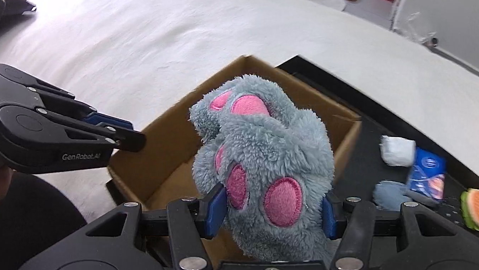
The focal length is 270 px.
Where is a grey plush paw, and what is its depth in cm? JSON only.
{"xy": [264, 159], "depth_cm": 11.6}
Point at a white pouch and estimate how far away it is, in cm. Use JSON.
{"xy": [396, 150], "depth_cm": 31.8}
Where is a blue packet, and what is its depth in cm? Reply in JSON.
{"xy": [426, 173], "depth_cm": 30.6}
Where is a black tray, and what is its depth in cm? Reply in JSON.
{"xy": [371, 166], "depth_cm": 33.4}
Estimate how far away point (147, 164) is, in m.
0.25
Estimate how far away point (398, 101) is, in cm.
43.3
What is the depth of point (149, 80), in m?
0.41
